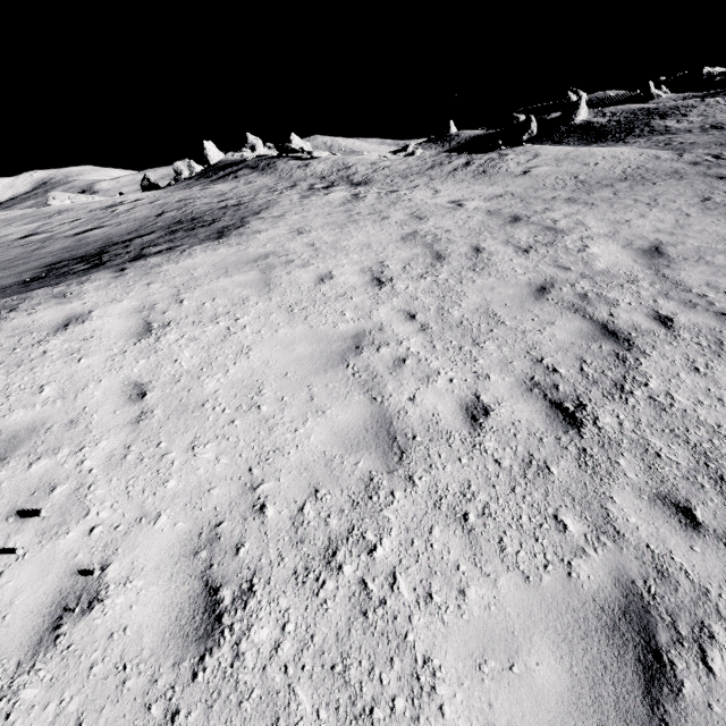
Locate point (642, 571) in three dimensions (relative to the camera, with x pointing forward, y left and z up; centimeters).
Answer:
(293, -226, -168)

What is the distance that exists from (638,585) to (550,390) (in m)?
2.30

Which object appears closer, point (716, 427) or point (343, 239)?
point (716, 427)

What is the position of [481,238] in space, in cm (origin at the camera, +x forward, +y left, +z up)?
(964, -315, 330)

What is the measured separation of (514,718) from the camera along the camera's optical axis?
2.29m

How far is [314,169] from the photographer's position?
86.8 feet

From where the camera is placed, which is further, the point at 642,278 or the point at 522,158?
the point at 522,158

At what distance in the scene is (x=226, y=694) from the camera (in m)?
2.37

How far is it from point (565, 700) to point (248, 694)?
2.06 metres

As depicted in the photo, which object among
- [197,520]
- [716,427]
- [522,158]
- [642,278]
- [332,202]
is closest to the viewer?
[197,520]

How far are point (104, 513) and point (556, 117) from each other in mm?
68059

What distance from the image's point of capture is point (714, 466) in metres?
3.67

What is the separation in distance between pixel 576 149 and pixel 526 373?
25177mm

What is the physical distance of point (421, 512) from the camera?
11.0ft

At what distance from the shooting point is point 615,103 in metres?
72.4

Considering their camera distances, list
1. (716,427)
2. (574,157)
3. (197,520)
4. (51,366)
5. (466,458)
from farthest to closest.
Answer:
(574,157), (51,366), (716,427), (466,458), (197,520)

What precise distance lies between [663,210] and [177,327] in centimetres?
1389

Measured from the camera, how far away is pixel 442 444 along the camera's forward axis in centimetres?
396

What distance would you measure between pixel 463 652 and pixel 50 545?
3468 millimetres

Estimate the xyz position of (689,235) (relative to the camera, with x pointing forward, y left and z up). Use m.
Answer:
(9.11, -8.18, 3.20)

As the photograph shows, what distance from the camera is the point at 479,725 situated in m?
2.26

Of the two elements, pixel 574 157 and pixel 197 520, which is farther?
pixel 574 157

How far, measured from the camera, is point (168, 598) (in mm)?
2803
